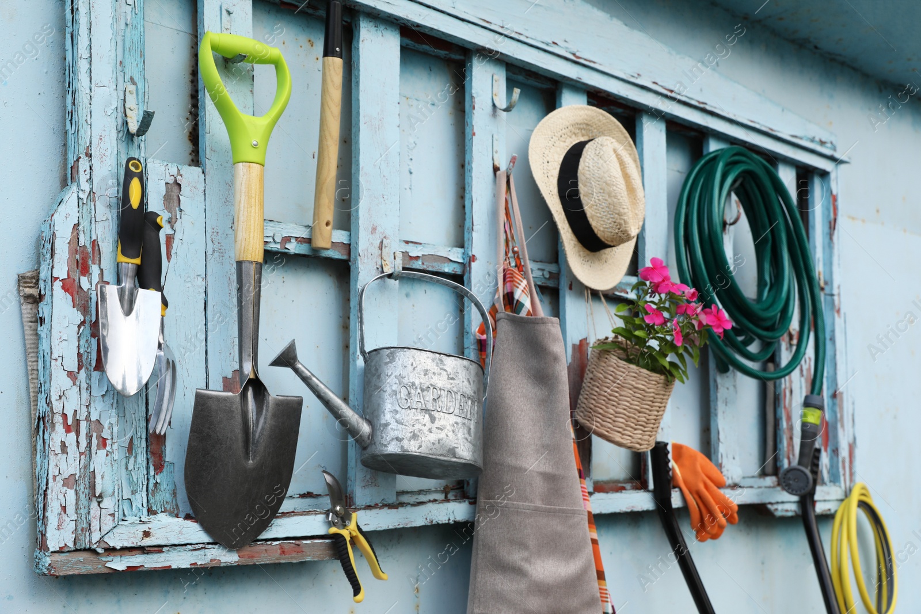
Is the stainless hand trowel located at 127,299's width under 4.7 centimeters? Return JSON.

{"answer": false}

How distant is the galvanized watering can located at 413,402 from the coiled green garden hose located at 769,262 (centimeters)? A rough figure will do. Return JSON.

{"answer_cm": 108}

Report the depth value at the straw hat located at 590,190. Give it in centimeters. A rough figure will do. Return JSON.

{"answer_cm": 194}

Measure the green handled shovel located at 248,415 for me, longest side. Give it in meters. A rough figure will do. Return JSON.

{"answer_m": 0.71}

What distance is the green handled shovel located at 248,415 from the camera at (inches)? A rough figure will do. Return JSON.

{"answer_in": 61}

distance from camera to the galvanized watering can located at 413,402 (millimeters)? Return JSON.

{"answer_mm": 1613}

